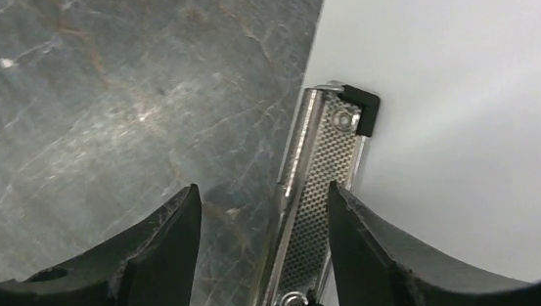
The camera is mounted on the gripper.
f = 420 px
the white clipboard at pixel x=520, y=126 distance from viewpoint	16 centimeters.
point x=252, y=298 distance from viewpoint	16 centimeters.
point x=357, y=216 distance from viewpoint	11 centimeters.
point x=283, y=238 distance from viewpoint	16 centimeters.
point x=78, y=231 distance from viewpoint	16 centimeters.
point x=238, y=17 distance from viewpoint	16 centimeters.
